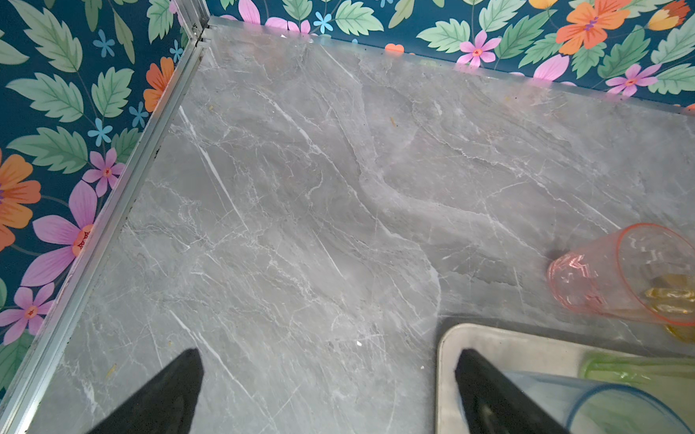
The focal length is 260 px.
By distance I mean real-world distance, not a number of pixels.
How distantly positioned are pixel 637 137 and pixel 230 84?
2.004 ft

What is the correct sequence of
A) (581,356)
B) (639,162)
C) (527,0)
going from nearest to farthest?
1. (581,356)
2. (527,0)
3. (639,162)

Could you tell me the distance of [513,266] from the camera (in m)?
0.335

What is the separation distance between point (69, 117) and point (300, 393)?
397 millimetres

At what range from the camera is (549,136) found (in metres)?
0.406

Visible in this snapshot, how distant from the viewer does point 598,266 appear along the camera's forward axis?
0.265 metres

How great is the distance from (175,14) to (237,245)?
40.0 centimetres

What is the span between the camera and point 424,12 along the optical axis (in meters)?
0.404

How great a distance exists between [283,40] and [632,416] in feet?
1.739

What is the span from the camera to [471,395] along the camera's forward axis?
0.089 m

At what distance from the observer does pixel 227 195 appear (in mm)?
328

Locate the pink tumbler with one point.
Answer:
(623, 273)

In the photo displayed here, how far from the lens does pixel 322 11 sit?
421 mm

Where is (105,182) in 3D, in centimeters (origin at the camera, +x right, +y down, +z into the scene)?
(-34.2, -4.6, 35.4)

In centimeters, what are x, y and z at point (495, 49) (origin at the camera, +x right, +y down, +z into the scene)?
(23.5, -25.1, 43.7)

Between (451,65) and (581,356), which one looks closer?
(581,356)

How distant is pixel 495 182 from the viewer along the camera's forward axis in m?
0.371

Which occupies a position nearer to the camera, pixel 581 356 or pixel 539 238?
pixel 581 356
